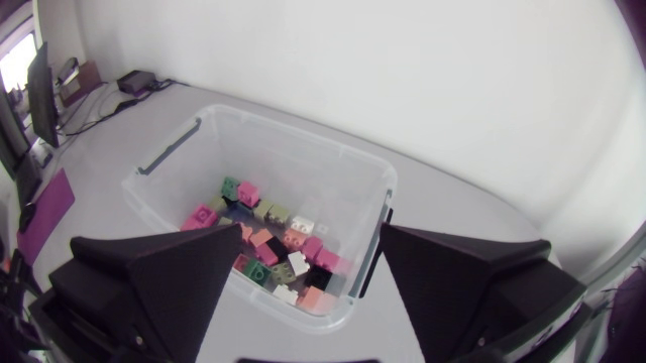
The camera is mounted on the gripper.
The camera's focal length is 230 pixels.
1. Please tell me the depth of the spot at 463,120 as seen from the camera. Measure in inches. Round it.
16 inches
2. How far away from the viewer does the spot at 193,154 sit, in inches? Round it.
12 inches
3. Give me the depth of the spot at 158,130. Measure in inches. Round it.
21 inches
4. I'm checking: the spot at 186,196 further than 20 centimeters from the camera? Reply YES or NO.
YES
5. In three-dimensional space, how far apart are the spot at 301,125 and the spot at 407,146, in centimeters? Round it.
27 centimeters
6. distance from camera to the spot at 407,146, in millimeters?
527 millimeters
